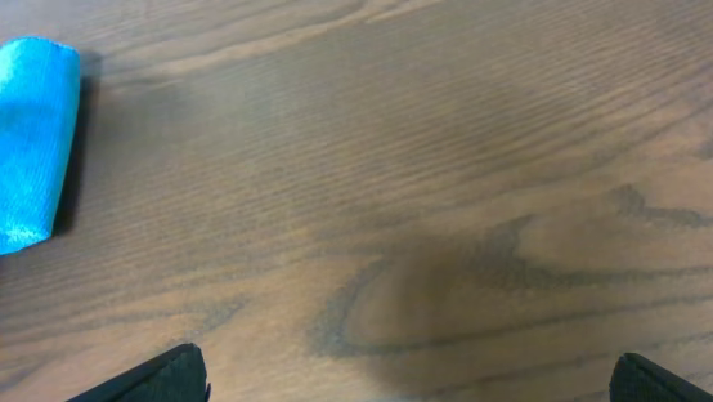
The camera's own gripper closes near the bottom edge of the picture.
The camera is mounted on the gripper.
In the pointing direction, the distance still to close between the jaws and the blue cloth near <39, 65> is 22.8 cm.
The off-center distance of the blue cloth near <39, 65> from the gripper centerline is 25.0 cm left.
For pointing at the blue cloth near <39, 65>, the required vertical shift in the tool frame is up.
